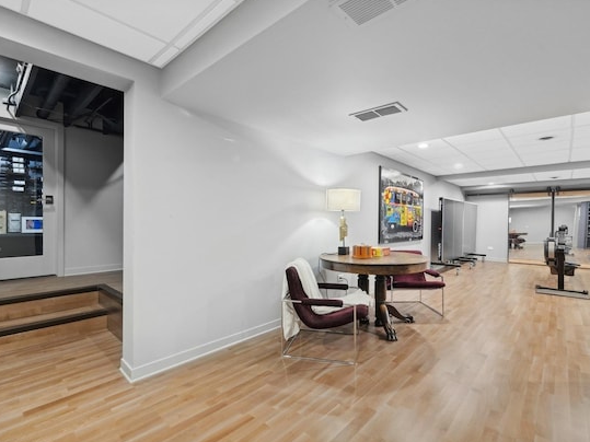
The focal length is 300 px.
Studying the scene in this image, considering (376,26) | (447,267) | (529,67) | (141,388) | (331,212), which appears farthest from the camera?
(447,267)

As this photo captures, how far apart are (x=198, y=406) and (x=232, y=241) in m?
1.56

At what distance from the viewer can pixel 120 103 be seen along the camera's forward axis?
12.9ft

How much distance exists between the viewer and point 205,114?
9.96 feet

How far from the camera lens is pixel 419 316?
4.04 meters

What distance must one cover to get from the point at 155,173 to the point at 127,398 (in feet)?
5.92

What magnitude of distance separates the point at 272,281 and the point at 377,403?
1.85 m

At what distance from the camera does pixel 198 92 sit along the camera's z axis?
8.38 feet

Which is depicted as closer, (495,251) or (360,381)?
(360,381)

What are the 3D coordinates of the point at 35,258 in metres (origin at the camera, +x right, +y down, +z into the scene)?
(-3.53, 0.52, 4.22)

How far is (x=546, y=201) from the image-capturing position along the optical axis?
30.8 feet

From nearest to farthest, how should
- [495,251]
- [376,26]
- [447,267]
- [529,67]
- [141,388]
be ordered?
[376,26] < [529,67] < [141,388] < [447,267] < [495,251]

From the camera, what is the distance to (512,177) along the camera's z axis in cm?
765

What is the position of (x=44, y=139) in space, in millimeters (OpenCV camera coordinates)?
(-3509, -1142, 4367)

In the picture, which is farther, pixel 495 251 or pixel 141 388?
pixel 495 251

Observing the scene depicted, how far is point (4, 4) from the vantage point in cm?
190

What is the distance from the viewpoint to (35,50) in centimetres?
210

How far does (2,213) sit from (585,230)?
50.5 feet

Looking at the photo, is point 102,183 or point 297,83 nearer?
point 297,83

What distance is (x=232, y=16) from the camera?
191 centimetres

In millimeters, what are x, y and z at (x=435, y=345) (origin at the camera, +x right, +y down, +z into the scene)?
(1527, 1350, 3110)

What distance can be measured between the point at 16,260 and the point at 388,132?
5.06 metres

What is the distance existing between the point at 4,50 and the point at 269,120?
2022 mm
